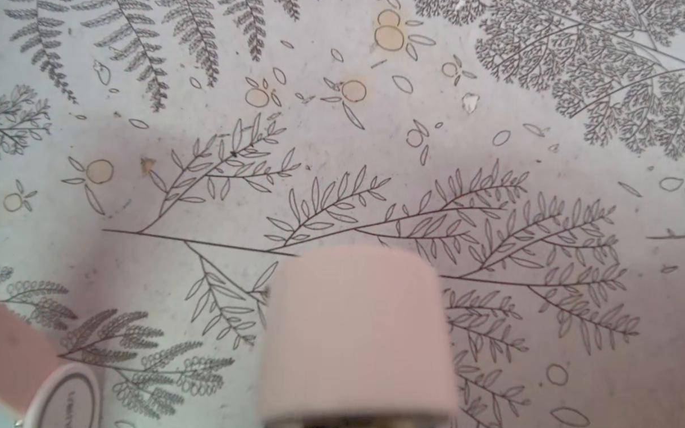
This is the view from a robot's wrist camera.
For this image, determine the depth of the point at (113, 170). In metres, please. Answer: Approximately 0.128m
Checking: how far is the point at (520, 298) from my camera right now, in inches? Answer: Approximately 4.7in
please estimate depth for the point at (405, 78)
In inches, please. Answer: Approximately 5.4in
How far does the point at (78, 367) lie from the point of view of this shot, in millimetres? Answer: Approximately 104mm
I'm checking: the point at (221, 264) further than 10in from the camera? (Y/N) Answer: N
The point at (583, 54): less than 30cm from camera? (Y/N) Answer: Y
